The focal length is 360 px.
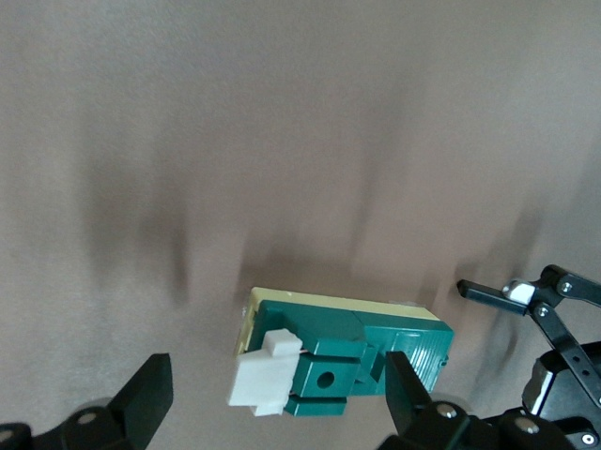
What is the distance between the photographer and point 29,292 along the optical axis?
0.16 metres

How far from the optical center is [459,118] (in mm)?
210

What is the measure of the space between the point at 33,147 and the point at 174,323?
10.0cm

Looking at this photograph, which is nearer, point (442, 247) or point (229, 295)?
point (229, 295)

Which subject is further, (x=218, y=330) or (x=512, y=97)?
(x=512, y=97)

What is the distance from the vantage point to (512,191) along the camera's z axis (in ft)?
0.79

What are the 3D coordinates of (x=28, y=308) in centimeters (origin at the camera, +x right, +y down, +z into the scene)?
(-12.1, 3.6, 15.8)

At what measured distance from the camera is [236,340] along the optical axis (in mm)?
199

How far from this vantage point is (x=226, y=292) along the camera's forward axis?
18.9 cm

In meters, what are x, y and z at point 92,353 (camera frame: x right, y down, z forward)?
(-0.101, 0.061, 0.173)

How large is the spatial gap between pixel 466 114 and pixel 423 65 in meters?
0.04

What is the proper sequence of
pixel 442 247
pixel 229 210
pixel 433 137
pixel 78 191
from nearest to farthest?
pixel 78 191 → pixel 229 210 → pixel 433 137 → pixel 442 247

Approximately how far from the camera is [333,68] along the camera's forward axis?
0.18m

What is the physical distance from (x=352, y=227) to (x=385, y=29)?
10.3cm

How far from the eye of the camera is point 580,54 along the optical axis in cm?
22.9

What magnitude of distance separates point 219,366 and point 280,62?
16.0 cm

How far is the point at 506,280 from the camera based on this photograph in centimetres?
26.3

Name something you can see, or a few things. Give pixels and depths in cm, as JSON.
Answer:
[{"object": "white lever", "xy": [268, 370], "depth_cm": 15.5}]
